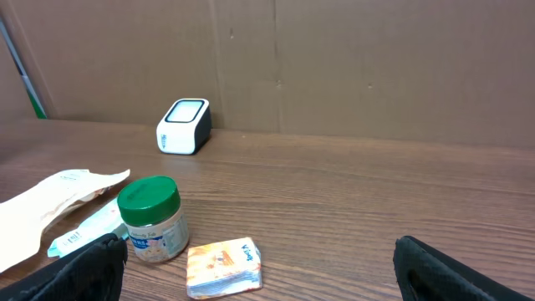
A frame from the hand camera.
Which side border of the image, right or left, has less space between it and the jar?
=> left
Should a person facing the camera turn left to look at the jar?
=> no
